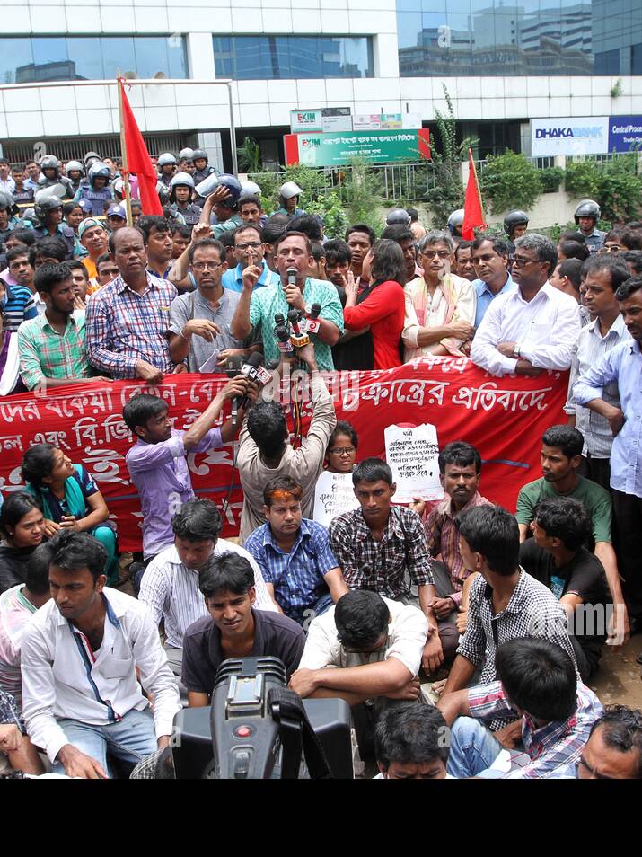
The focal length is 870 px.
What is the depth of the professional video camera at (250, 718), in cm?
158.4
